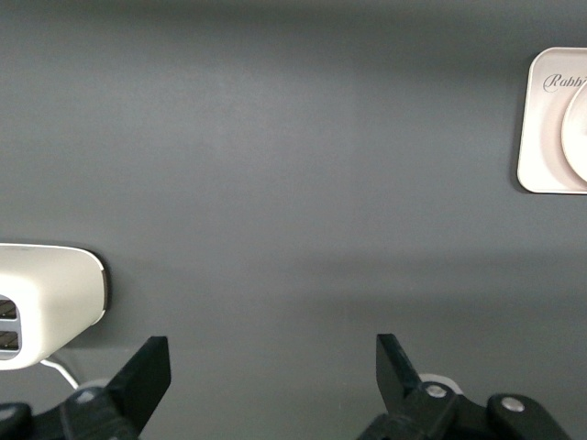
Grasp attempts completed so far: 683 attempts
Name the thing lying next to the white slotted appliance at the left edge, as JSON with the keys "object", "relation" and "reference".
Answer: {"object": "white cord", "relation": "next to", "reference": "white slotted appliance"}
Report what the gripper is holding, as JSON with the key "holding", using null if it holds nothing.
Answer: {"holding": null}
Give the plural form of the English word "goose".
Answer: Geese
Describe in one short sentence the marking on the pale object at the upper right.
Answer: It has dark, cursive-style lettering that starts with "Rabb" and is cut off by the photo's edge.
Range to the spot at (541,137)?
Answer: About 565mm.
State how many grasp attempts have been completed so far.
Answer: 683 attempts
